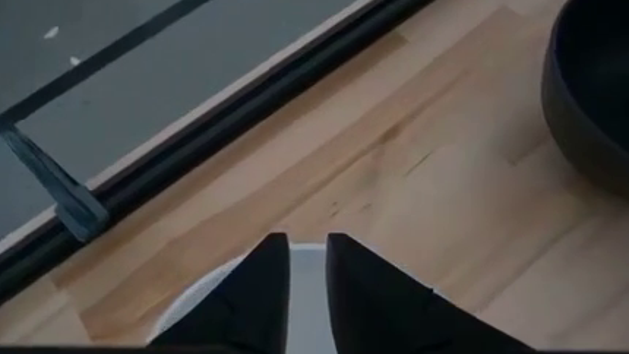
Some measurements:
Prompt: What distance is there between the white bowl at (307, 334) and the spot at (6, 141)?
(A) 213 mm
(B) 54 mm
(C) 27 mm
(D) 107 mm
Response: (A) 213 mm

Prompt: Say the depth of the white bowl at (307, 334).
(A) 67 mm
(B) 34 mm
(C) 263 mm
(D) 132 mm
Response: (C) 263 mm

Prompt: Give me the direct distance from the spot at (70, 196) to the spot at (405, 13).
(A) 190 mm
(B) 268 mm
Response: (B) 268 mm

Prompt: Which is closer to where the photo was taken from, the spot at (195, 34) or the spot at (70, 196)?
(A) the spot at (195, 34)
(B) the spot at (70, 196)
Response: (B) the spot at (70, 196)

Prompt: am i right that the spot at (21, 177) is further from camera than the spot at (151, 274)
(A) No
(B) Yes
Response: (B) Yes

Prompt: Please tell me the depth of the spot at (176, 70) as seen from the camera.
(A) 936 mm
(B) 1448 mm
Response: (B) 1448 mm

